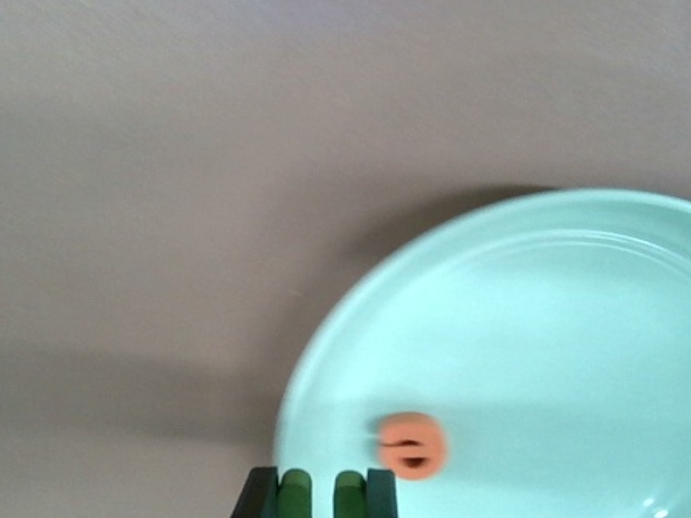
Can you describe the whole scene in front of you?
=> A round, pale green plate sits on a plain greyish-beige surface and runs out of view on the right. A small, rounded orange object with dark slots lies on the plate near its left side. The dark and green tips of your gripper show at the bottom, and soft shadows fall across the surface.
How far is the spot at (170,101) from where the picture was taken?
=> ~19.7 cm
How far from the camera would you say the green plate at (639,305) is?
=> ~20.5 cm
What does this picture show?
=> It shows a mint-green plate with a small orange object on it, lying on a plain greyish-beige surface just beyond your gripper's fingertips.
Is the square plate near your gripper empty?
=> The plate is round, and it holds a small orange object.
